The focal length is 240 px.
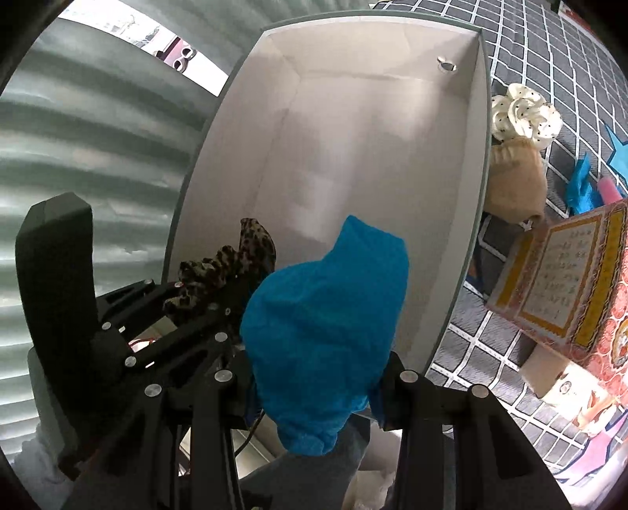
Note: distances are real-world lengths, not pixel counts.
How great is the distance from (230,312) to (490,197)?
0.668 feet

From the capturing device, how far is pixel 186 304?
0.425 feet

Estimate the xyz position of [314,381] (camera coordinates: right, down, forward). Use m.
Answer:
(-0.001, 0.042, 0.083)

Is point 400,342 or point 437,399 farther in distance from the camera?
point 400,342

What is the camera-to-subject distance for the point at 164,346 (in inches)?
3.94

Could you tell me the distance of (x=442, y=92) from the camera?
171 mm

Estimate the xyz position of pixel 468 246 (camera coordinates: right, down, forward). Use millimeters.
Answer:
(71, -10, 98)

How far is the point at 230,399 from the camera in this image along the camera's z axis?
0.07m

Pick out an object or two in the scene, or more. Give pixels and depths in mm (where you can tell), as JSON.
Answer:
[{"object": "red printed carton", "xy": [569, 283]}, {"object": "blue soft cloth", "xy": [326, 314], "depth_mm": 86}, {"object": "cream dotted scrunchie", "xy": [526, 114]}]

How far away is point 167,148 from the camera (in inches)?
21.19

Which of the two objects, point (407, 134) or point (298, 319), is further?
point (407, 134)

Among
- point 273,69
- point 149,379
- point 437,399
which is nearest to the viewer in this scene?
point 437,399

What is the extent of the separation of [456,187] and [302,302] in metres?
0.17

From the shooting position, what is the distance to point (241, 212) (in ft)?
0.76

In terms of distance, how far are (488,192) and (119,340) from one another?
0.27m

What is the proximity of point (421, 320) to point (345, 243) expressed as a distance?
5.17 inches

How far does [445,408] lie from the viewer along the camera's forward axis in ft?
0.21

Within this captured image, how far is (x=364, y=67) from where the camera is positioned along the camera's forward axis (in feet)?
0.61
